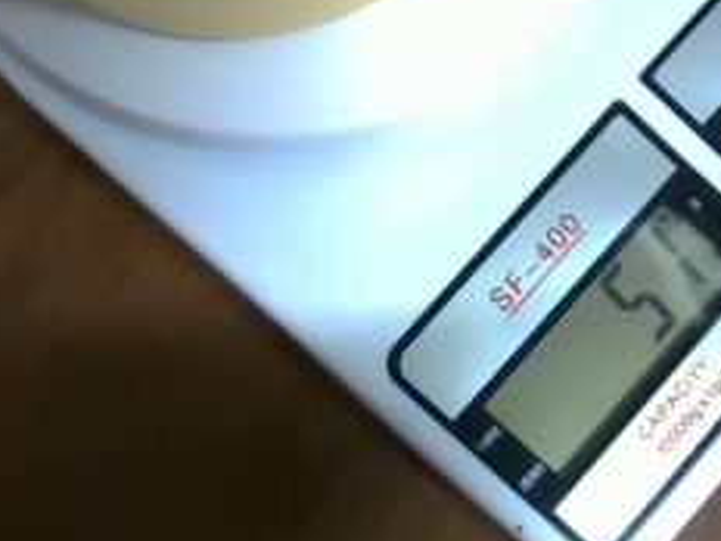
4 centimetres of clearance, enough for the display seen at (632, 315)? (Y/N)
Y
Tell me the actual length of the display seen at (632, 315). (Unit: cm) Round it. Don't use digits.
five centimetres
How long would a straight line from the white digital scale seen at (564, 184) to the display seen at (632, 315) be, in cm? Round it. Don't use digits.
three centimetres
